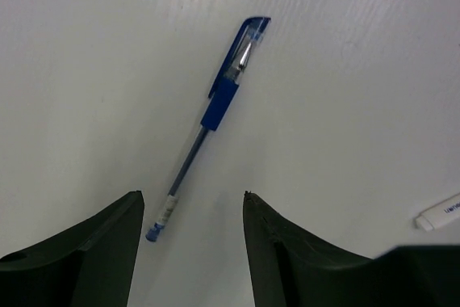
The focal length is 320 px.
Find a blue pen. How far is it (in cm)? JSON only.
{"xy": [226, 84], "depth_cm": 17.1}
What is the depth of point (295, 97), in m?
0.181
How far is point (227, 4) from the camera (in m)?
0.163
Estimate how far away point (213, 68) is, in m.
0.174
